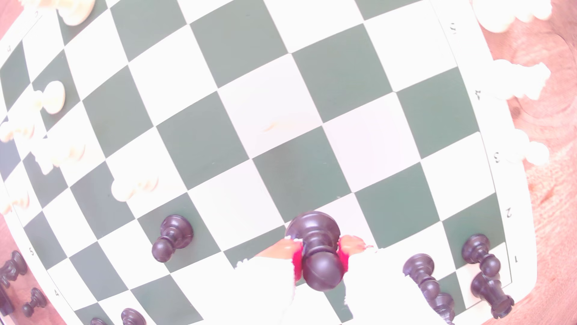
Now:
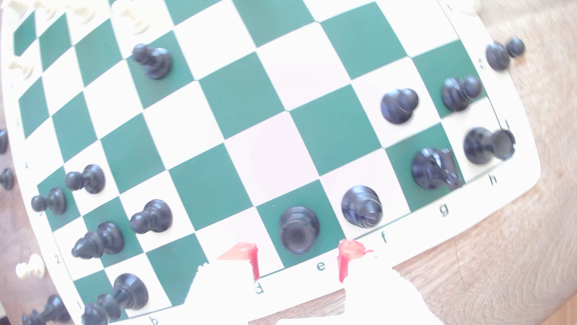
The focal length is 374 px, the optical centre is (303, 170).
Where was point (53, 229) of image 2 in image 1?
out of view
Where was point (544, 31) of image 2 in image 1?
[571, 155]
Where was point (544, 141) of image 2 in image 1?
[544, 260]
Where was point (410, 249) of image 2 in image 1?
out of view
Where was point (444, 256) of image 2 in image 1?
out of view
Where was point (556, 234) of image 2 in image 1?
[541, 318]
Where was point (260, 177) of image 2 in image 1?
out of view
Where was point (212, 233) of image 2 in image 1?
out of view
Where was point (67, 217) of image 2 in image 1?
out of view
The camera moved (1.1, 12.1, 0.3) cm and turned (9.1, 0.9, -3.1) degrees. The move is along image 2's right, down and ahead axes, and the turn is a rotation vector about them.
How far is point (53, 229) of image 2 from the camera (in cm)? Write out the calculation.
In image 1: out of view, so can't triangulate
Depth ~ 18.8 cm
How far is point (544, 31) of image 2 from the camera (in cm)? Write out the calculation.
In image 1: (571, 155)
Lens distortion: too large to triangulate
Depth ~ 17.5 cm
